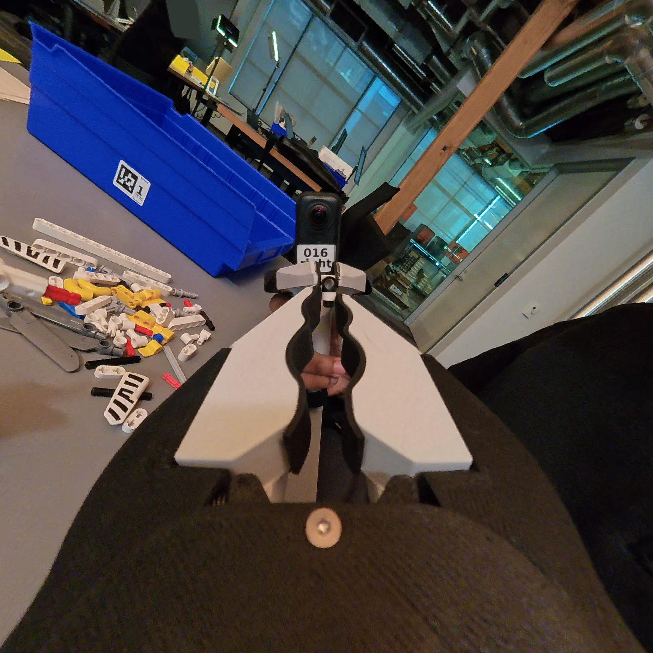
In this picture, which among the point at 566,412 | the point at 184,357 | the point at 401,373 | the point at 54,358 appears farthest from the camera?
the point at 566,412

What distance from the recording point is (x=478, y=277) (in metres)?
3.44

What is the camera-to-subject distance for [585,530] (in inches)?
8.08

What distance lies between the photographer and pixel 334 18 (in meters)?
4.49

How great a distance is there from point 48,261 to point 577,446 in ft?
1.37

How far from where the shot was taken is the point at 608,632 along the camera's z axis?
4.3cm

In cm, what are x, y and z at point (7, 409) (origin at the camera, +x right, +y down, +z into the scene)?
(-15.3, 3.9, 14.7)

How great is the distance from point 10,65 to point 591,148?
405.7 cm

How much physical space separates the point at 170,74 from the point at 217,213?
354.5 centimetres

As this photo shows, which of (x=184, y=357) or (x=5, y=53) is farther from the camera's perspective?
(x=5, y=53)

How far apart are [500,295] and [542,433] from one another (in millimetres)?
2968

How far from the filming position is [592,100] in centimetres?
249.6

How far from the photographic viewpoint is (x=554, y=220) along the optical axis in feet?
9.55

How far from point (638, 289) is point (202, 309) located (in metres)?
3.29

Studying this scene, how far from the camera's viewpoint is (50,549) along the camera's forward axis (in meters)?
0.12

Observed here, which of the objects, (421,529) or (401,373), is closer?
(421,529)

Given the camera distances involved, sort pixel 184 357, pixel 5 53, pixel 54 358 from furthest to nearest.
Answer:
1. pixel 5 53
2. pixel 184 357
3. pixel 54 358

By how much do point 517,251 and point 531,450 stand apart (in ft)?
11.51

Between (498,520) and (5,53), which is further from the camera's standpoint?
(5,53)

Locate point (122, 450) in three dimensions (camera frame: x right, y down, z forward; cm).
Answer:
(-4.5, 2.7, 6.7)

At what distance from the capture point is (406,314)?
4483mm

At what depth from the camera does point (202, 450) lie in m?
0.07

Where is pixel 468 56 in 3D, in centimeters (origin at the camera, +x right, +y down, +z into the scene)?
(147.5, -282.2, 309.7)
